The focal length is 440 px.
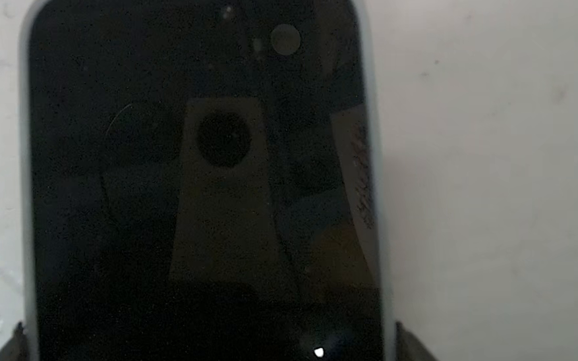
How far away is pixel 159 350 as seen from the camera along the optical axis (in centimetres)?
9.2

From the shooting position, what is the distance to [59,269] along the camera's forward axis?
0.088 meters

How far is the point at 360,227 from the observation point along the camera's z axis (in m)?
0.097

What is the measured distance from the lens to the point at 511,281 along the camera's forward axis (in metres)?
0.120

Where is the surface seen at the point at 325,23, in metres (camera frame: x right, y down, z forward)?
(0.007, -0.031, 0.092)

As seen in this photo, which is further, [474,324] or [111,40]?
[474,324]

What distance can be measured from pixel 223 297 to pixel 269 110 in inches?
1.44

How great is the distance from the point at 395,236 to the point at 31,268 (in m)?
0.083

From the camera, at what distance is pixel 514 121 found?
117mm

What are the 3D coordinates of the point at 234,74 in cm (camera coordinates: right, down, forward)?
(-1.2, -2.1, 9.1)

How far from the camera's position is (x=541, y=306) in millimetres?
121

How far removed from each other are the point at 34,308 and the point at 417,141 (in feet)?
0.306

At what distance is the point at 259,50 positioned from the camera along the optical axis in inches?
3.58

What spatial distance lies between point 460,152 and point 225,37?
6.3 cm

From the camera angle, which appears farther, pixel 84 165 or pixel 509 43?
pixel 509 43

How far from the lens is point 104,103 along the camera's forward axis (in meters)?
0.087

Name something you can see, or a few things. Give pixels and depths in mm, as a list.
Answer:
- pale phone case (25, 138): 85 mm
